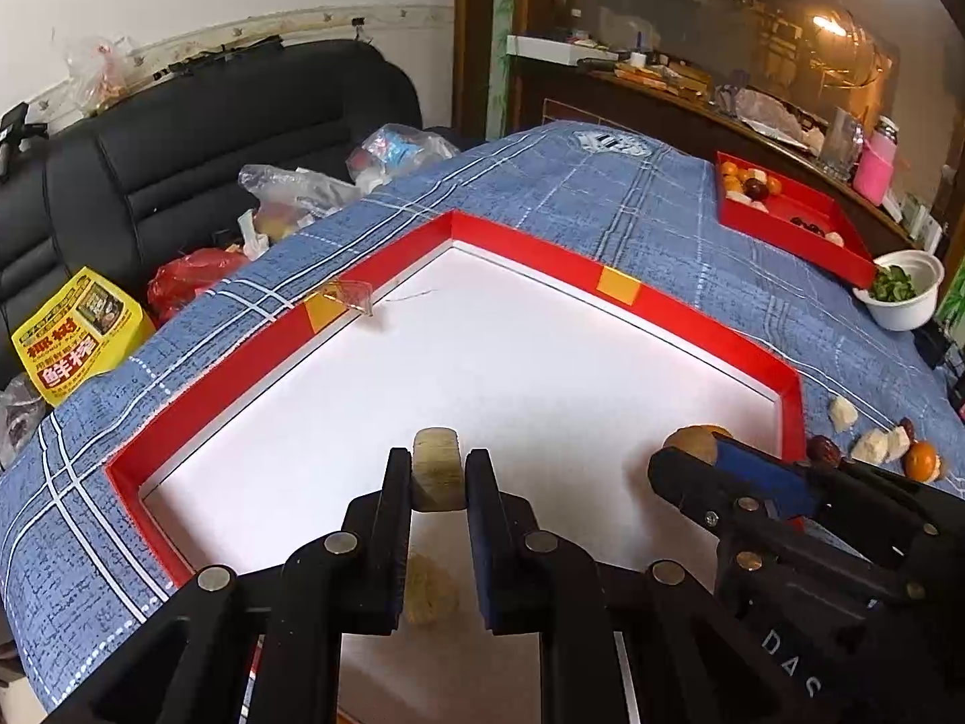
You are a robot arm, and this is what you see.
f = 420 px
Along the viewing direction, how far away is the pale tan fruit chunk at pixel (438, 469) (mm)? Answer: 112 millimetres
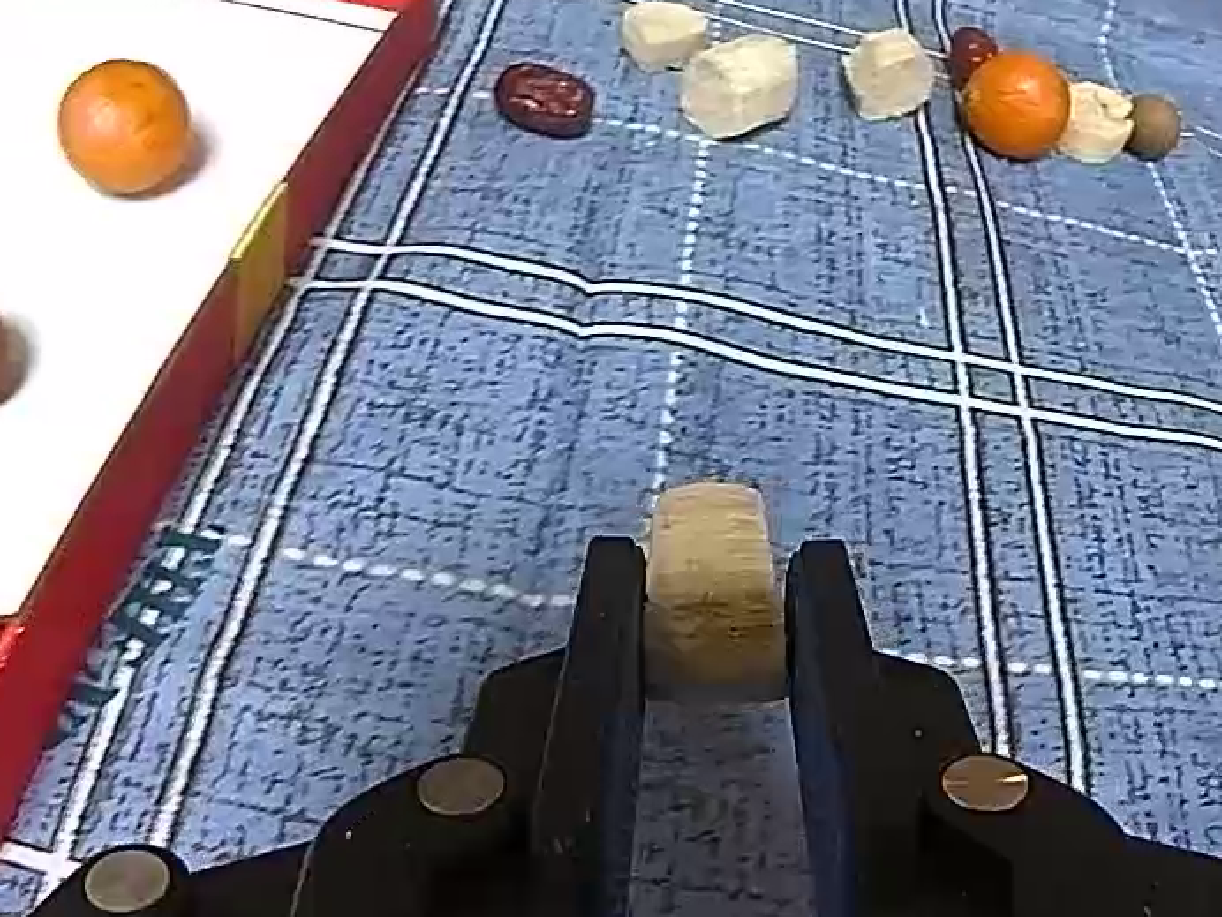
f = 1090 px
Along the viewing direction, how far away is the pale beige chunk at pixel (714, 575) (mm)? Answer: 114 millimetres
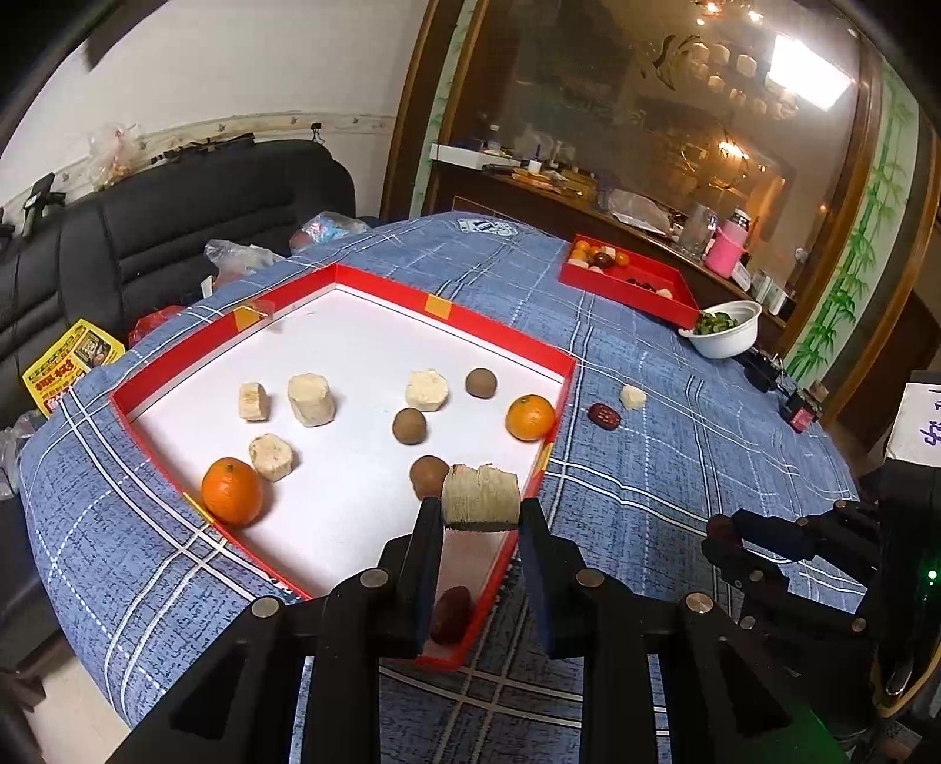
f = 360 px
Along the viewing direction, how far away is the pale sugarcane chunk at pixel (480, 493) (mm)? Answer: 108 millimetres
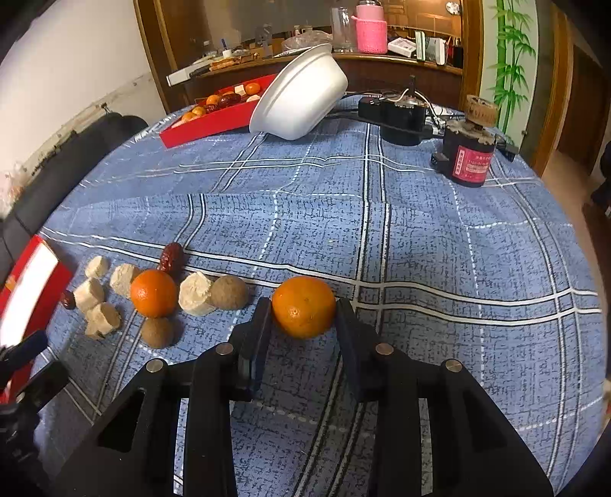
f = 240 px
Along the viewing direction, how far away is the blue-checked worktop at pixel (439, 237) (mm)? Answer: 149 millimetres
